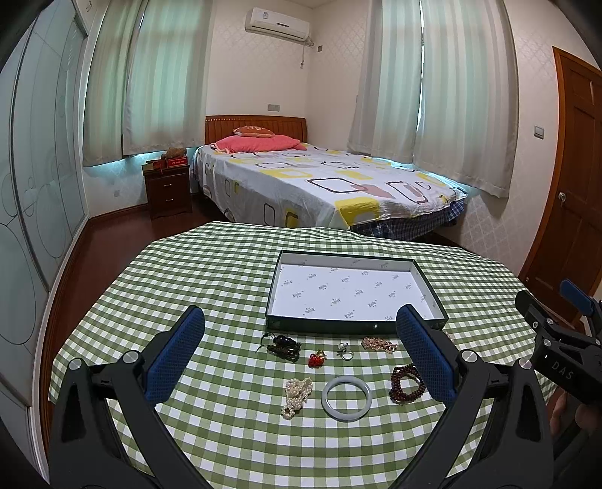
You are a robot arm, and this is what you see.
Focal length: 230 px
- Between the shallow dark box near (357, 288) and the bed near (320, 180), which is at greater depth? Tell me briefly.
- The bed is the farther one.
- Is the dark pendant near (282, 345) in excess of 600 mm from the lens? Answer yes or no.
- no
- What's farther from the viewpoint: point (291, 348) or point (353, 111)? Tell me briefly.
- Point (353, 111) lies farther out.
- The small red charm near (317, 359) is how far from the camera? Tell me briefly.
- Roughly 305 mm.
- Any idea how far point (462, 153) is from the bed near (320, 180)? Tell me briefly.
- Close to 1252 mm.
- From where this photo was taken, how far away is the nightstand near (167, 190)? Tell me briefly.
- I'd say 1888 mm.
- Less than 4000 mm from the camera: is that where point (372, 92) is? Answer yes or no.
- yes
